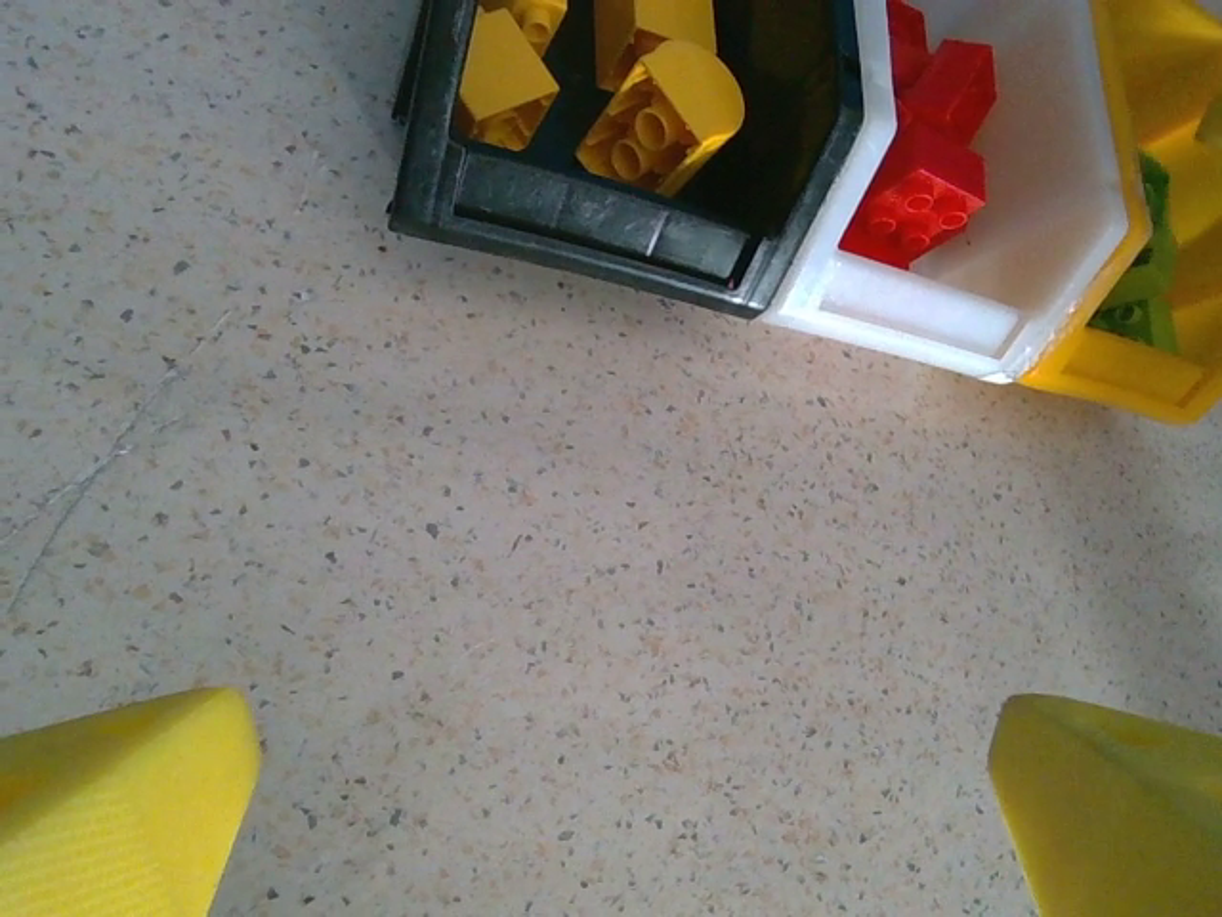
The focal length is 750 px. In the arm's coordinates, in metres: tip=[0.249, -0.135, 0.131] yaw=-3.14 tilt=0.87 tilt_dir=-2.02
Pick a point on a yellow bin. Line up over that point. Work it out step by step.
Yellow bin: at (1127, 373)
Going straight down, the gripper lands at: (415, 699)
Gap right in the picture ≈ 0.276 m
Gap up in the picture ≈ 0.129 m
Picture right, in the arm's axes = (cos(yaw), sin(yaw)) = (cos(-3.14), sin(-3.14)) = (-1.000, -0.002)
Picture up, in the arm's axes = (-sin(yaw), cos(yaw)) = (0.002, -1.000)
Move = gap right · picture right + gap up · picture up = 0.276 · (-1.000, -0.002) + 0.129 · (0.002, -1.000) = (-0.276, -0.130) m
New position = tip + move = (0.249, -0.135) + (-0.276, -0.130) = (-0.027, -0.265) m
Length of the move = √((-0.276)² + (-0.130)²) = 0.305 m
Lined up to begin with (within 0.02 m)? 0.305 ≥ 0.02, so no
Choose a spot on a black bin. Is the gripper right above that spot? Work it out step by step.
Black bin: at (575, 216)
Going straight down, the gripper lands at: (415, 699)
Gap right in the picture ≈ 0.026 m
Gap up in the picture ≈ 0.131 m
Picture right, in the arm's axes = (cos(yaw), sin(yaw)) = (cos(-3.14), sin(-3.14)) = (-1.000, -0.002)
Picture up, in the arm's axes = (-sin(yaw), cos(yaw)) = (0.002, -1.000)
Move = gap right · picture right + gap up · picture up = 0.026 · (-1.000, -0.002) + 0.131 · (0.002, -1.000) = (-0.026, -0.131) m
New position = tip + move = (0.249, -0.135) + (-0.026, -0.131) = (0.223, -0.266) m
Length of the move = √((-0.026)² + (-0.131)²) = 0.134 m
Lined up (within 0.02 m)? 0.134 ≥ 0.02, so no
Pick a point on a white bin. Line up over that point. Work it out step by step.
White bin: at (919, 316)
Going straight down, the gripper lands at: (415, 699)
Gap right in the picture ≈ 0.156 m
Gap up in the picture ≈ 0.129 m
Picture right, in the arm's axes = (cos(yaw), sin(yaw)) = (cos(-3.14), sin(-3.14)) = (-1.000, -0.002)
Picture up, in the arm's axes = (-sin(yaw), cos(yaw)) = (0.002, -1.000)
Move = gap right · picture right + gap up · picture up = 0.156 · (-1.000, -0.002) + 0.129 · (0.002, -1.000) = (-0.156, -0.129) m
New position = tip + move = (0.249, -0.135) + (-0.156, -0.129) = (0.093, -0.264) m
Length of the move = √((-0.156)² + (-0.129)²) = 0.202 m
Lined up to begin with (within 0.02 m)? 0.202 ≥ 0.02, so no
